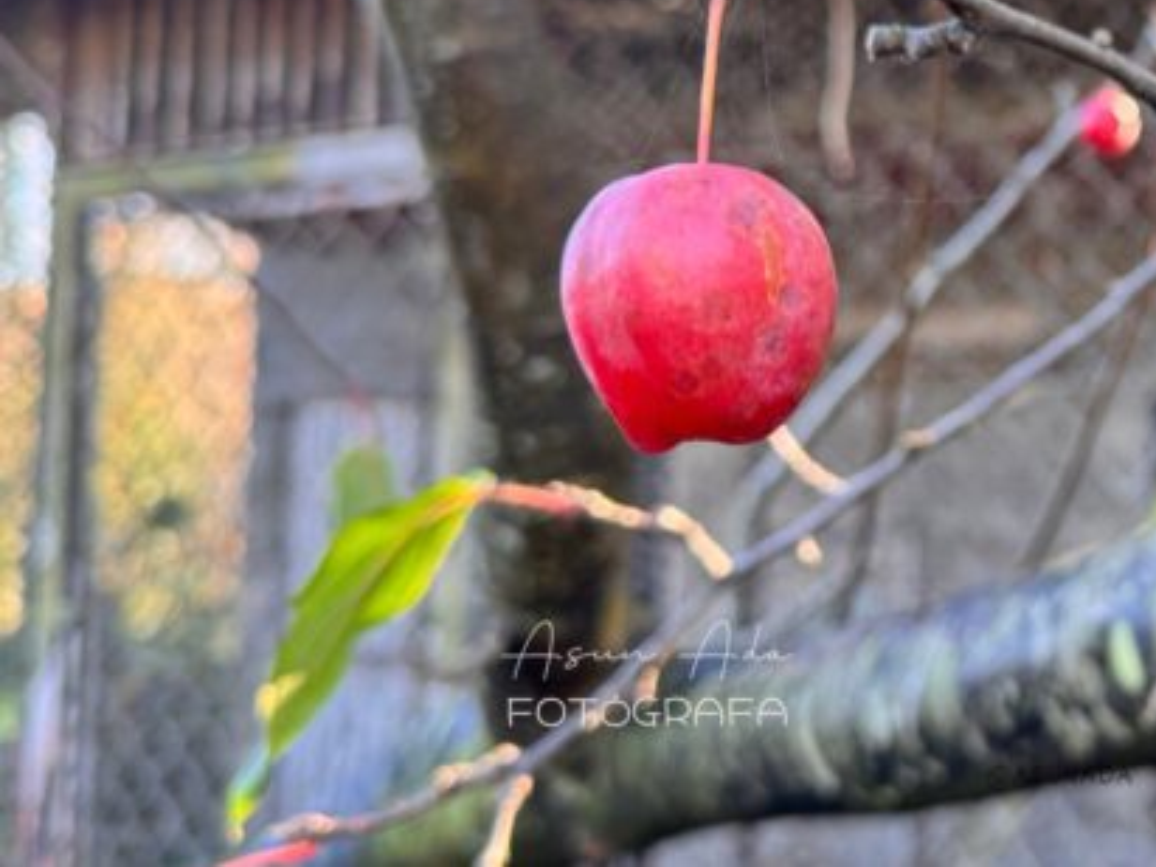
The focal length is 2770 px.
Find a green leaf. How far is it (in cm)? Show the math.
Position in the image: (350, 609)
Edges: (226, 814), (479, 471)
Size in the image = sqrt((479 - 226)^2 + (814 - 471)^2) = 426 px
True size: about 6.9 cm
Distance from the camera = focal length * true size / size in the image = 2770 * 6.9 / 426 = 44.9 cm
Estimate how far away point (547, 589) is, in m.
0.515
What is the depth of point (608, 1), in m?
0.727
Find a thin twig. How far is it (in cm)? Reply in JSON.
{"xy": [763, 555], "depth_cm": 48.6}
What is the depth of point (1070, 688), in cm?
47.0
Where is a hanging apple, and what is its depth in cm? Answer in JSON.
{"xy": [698, 291], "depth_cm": 33.4}
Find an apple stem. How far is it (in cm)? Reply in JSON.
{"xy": [713, 60], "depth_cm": 33.1}
